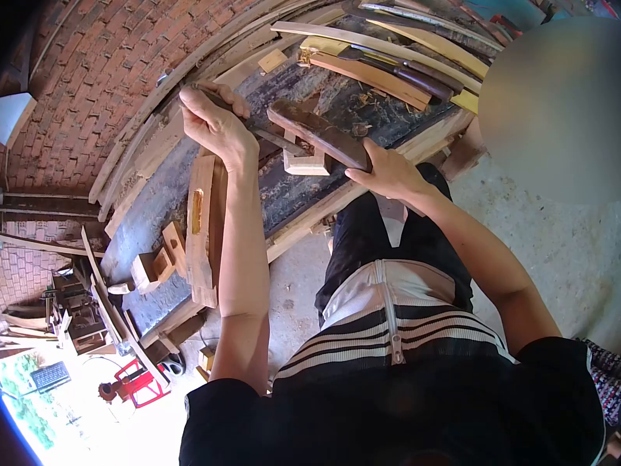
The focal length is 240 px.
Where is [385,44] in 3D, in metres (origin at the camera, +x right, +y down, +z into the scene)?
(0.169, -0.459, 0.421)

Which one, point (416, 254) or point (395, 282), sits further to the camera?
point (416, 254)

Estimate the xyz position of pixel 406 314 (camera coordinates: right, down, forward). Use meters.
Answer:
(0.096, 0.083, 0.217)

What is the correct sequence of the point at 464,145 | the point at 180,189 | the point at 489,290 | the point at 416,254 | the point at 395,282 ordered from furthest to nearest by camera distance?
the point at 464,145 → the point at 180,189 → the point at 416,254 → the point at 395,282 → the point at 489,290

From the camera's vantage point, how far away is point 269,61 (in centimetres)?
50.4

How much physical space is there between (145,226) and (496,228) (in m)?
1.504

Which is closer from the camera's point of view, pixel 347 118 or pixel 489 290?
pixel 489 290

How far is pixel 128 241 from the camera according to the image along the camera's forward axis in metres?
0.681

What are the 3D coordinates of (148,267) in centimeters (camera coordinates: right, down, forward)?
(-47.7, 9.9, 57.6)

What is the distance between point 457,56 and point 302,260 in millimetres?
1069

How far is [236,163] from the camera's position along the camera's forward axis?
0.260m

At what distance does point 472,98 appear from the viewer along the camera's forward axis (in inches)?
14.67

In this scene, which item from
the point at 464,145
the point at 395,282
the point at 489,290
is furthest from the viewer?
the point at 464,145

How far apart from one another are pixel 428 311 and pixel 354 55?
1.760ft

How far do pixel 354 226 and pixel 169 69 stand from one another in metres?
1.444

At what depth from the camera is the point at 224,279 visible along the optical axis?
308 mm

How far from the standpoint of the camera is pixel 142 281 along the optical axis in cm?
57.7

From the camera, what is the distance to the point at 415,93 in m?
0.404

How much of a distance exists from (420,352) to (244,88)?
26.14 inches

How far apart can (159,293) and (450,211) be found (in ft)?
2.619

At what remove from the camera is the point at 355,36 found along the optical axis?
0.434 meters

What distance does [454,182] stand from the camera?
961 millimetres

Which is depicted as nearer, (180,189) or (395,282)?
(395,282)
